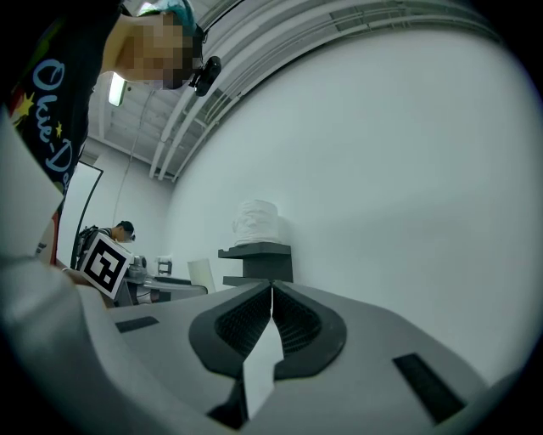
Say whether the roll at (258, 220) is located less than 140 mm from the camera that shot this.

nope

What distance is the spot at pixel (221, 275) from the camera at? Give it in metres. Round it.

Maybe 0.43 m.

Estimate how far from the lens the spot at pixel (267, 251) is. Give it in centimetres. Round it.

It's roughly 23 cm from the lens.

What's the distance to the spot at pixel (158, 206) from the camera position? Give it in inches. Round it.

Looks like 78 in.

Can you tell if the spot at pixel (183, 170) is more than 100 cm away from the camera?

yep

